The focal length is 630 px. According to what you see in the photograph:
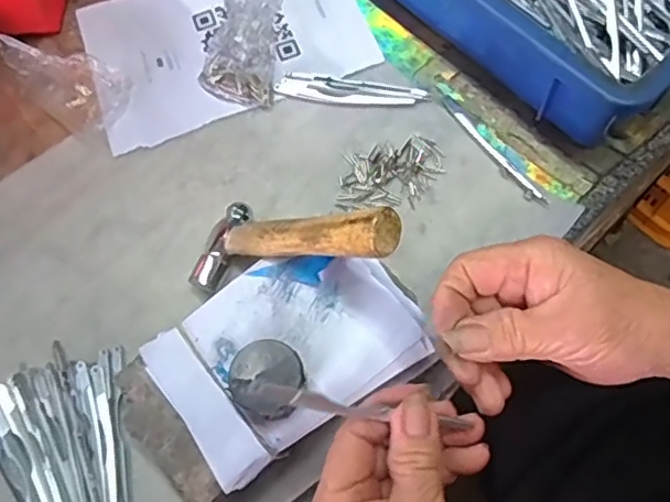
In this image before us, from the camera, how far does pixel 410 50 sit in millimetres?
477

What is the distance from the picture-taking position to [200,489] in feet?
1.055

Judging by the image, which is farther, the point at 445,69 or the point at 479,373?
the point at 445,69

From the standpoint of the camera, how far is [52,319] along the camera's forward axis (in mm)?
397

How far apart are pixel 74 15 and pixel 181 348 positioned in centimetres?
30.3

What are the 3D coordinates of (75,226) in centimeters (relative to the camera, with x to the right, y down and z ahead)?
(-17.5, -1.7, 42.5)

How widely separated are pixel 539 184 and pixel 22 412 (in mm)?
356

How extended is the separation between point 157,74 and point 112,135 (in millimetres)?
61

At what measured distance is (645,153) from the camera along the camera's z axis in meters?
0.414

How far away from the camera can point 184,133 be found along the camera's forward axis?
1.480 ft

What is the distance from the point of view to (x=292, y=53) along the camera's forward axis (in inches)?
18.68

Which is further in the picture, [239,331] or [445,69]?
[445,69]

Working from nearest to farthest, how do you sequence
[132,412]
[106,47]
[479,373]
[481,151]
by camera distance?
[479,373]
[132,412]
[481,151]
[106,47]

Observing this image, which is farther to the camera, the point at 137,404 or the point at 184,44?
the point at 184,44

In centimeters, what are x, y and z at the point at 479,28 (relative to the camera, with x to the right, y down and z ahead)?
(9.7, -15.0, 42.4)

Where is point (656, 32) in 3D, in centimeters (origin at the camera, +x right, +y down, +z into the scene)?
(22.0, -15.0, 43.1)

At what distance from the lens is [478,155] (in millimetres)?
436

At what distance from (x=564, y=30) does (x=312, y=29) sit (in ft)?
0.599

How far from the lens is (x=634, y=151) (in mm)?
427

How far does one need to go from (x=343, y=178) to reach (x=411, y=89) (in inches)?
3.42

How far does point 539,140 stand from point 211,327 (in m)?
0.258

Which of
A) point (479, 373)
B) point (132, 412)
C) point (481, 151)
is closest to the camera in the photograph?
point (479, 373)

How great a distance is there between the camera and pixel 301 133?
45.0 centimetres
